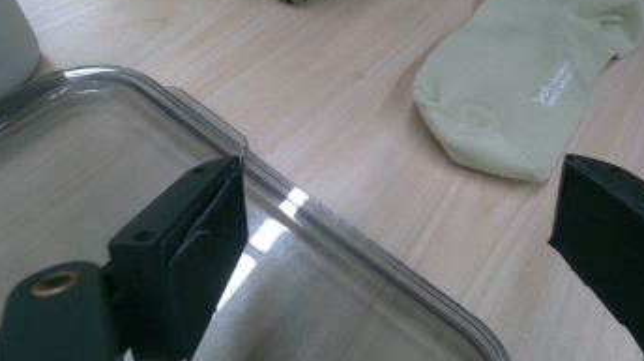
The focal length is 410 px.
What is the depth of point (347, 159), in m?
0.164
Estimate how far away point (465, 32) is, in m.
0.216
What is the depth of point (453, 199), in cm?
16.2
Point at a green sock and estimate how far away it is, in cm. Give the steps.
Position in the image: (526, 86)
Edges: (466, 22), (587, 104)
Size in pixels = sqrt((587 - 466)^2 + (104 - 22)^2) = 146 px
Actual size ≈ 7.6 cm
Distance from the camera = focal length * actual size / size in pixels = 410 * 7.6 / 146 = 21.3 cm
